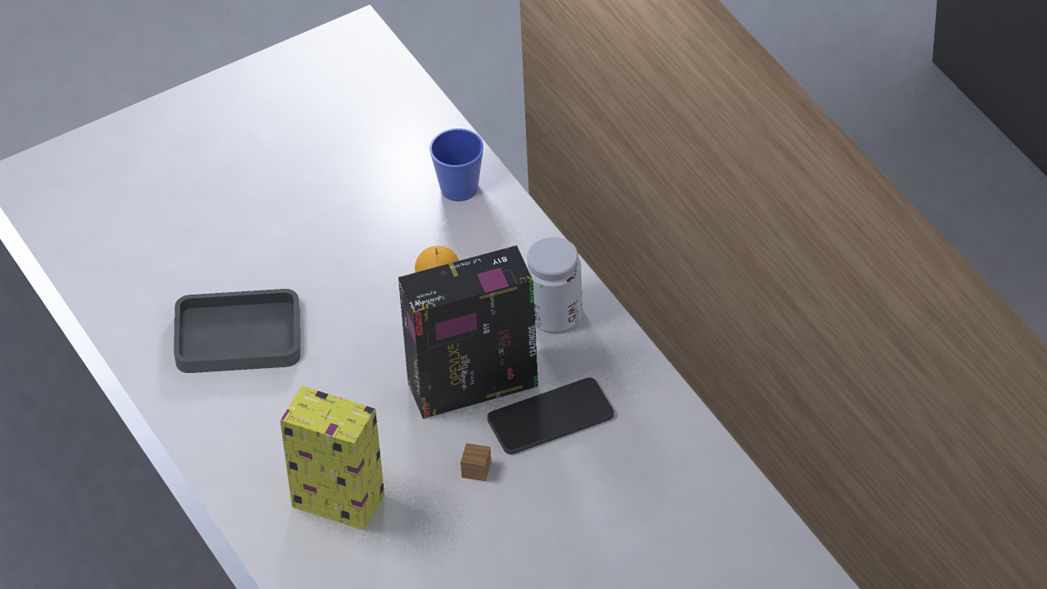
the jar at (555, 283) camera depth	4.23 m.
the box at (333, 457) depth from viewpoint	4.01 m.
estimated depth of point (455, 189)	4.45 m.
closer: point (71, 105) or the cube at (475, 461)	The cube at (475, 461).
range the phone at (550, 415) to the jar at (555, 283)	0.17 m.
